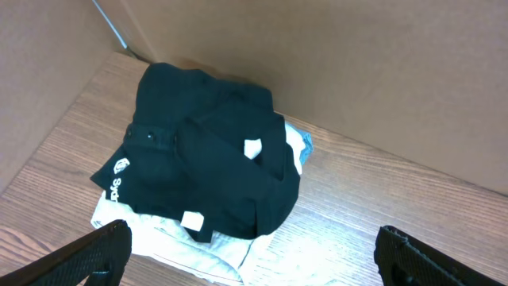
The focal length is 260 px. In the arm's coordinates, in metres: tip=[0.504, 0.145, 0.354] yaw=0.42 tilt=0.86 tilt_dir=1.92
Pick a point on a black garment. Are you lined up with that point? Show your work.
Black garment: at (191, 173)
Where the gripper would land, going straight down: (236, 248)
Error right in the picture ≈ -0.060 m
Error up in the picture ≈ 0.086 m
Picture right, in the arm's axes = (cos(yaw), sin(yaw)) = (cos(0.42), sin(0.42)) = (0.913, 0.408)
Picture up, in the arm's axes = (-sin(yaw), cos(yaw)) = (-0.408, 0.913)
Move = error right · picture right + error up · picture up = -0.060 · (0.913, 0.408) + 0.086 · (-0.408, 0.913) = (-0.090, 0.054) m
New position = tip + move = (0.504, 0.145) + (-0.090, 0.054) = (0.414, 0.199) m
Length of the move = √((-0.090)² + 0.054²) = 0.105 m
Lined up (within 0.02 m)? 0.105 ≥ 0.02, so no
